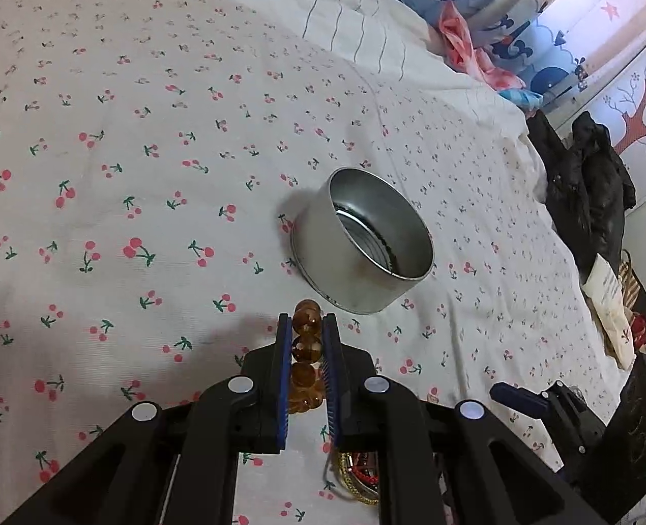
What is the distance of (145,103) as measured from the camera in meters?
0.182

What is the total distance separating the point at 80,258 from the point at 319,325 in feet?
0.418

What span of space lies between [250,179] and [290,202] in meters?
0.035

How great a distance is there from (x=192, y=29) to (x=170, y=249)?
27.7 centimetres

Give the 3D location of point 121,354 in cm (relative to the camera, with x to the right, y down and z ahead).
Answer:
(-9.6, 4.6, 12.5)

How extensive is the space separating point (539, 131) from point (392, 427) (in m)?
1.223

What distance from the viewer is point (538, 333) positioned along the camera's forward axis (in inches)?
15.42

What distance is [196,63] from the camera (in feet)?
0.766

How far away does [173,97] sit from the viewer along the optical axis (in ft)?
0.662

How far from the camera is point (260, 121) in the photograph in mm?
254

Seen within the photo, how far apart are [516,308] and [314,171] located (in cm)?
31.2

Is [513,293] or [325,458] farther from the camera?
[513,293]

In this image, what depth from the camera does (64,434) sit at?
9.0cm

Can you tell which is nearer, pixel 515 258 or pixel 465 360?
pixel 465 360

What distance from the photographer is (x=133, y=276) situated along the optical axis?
14.1 cm

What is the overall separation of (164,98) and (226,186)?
0.093 m

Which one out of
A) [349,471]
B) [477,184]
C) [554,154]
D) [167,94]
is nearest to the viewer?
[349,471]

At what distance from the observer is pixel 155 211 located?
16.2 centimetres

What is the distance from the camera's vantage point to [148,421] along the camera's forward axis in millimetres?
61

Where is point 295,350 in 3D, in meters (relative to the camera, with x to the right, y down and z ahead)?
(-0.011, 0.035, 0.120)

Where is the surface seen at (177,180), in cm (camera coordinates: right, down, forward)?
(-9.2, -5.1, 17.9)

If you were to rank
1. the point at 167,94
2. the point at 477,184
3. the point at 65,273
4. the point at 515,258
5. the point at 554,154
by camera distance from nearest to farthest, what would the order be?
the point at 65,273
the point at 167,94
the point at 515,258
the point at 477,184
the point at 554,154

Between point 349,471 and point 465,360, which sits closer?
point 349,471
